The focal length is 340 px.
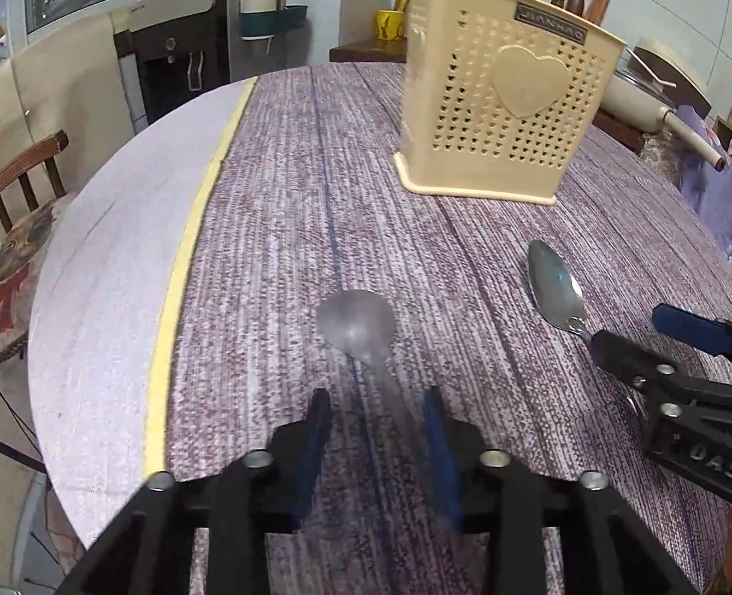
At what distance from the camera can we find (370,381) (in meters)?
0.139

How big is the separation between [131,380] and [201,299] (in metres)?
0.056

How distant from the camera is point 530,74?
0.151 m

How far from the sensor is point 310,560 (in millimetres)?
91

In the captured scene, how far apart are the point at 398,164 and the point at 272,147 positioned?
11.2 centimetres

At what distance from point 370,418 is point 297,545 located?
59mm

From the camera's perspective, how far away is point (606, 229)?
0.228 meters

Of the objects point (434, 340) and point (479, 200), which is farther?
point (479, 200)

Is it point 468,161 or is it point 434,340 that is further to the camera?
point 468,161

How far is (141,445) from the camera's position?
110 mm

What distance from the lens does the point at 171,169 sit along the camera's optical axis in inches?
9.60

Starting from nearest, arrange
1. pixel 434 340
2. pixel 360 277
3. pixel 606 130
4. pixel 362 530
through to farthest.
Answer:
pixel 362 530
pixel 434 340
pixel 360 277
pixel 606 130

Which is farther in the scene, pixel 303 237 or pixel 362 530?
pixel 303 237

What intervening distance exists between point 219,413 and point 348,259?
0.339ft

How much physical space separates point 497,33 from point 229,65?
69.5cm

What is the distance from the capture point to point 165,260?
0.176m

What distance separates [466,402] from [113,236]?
24.9cm

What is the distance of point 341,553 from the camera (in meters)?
0.093

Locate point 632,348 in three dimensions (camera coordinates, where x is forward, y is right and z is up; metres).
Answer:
(0.109, 0.114, -0.021)

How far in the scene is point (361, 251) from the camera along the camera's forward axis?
0.612 feet

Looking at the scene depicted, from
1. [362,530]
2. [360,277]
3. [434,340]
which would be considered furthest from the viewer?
[360,277]

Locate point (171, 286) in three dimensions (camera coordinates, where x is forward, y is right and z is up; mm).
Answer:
(164, -108, 7)

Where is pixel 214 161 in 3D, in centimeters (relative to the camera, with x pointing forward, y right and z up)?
(24.9, -12.9, 11.6)
